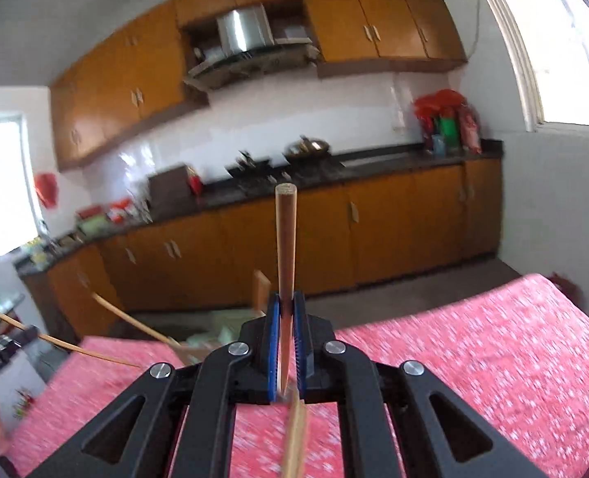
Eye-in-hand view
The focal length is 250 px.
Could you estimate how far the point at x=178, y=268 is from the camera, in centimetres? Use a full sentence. The estimated depth of the point at x=178, y=268 from the camera is 155.5 cm.
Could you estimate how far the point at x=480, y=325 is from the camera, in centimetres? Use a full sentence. The estimated depth of the point at x=480, y=325 from the camera is 34.8 cm.
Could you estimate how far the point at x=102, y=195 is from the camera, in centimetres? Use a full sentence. The estimated depth of the point at x=102, y=195 from the camera is 199.4 cm.
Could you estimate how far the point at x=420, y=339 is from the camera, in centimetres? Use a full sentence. The estimated depth of the point at x=420, y=339 from the camera is 37.4 cm.
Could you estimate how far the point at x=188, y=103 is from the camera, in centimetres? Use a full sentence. The estimated depth of the point at x=188, y=103 from the camera is 145.3 cm.
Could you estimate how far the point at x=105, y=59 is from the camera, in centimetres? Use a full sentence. The estimated depth of the point at x=105, y=59 from the camera is 119.5 cm.
